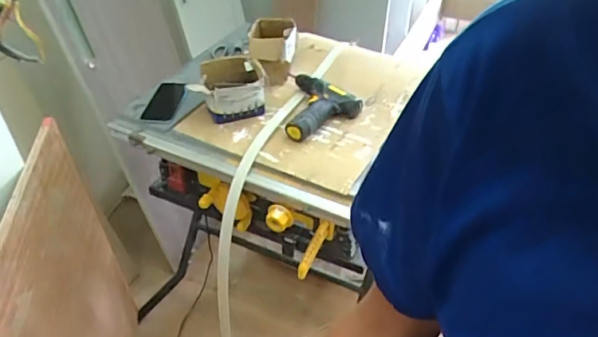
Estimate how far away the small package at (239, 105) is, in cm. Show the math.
Endpoints: (206, 106), (264, 96)
Physical size ≈ 13.0 cm
Size in pixels = √((264 - 206)² + (106 - 96)²) = 59 px
Focal length ≈ 480 px
Distance = focal length × physical size / size in pixels = 480 × 13.0 / 59 = 105.8 cm
